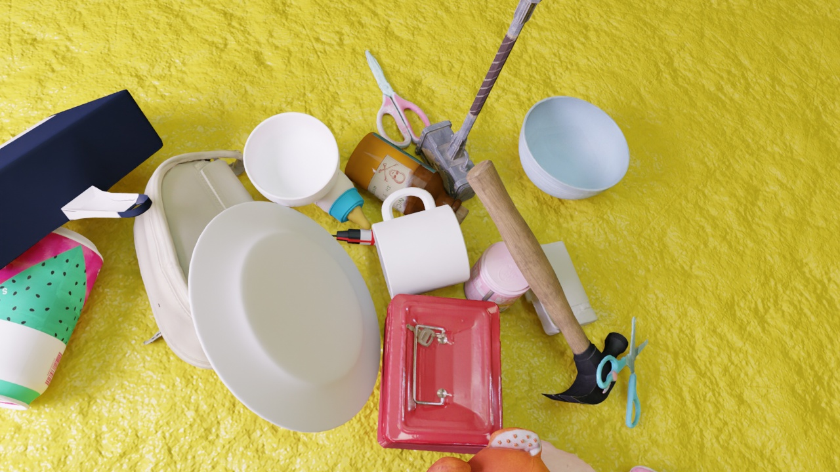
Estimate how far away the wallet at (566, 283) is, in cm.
75.6
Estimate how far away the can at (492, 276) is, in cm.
71.5
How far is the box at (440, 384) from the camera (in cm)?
64.4
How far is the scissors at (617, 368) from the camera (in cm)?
71.2
